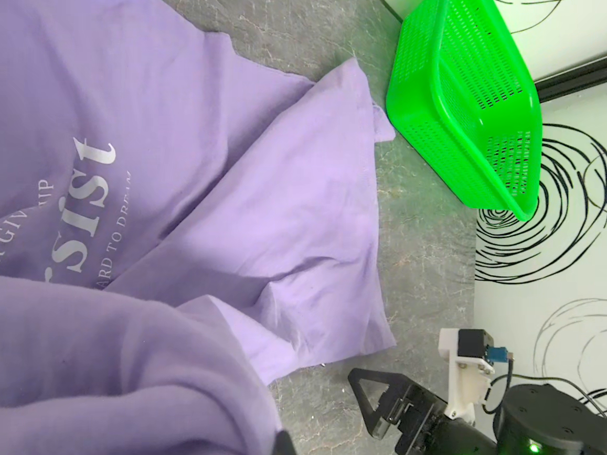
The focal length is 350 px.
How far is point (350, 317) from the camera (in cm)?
44.4
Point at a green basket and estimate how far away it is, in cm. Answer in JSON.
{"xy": [460, 100], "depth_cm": 67.7}
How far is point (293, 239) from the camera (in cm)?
40.7
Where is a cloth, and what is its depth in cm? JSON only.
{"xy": [68, 209], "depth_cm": 27.1}
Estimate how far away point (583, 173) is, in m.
0.639
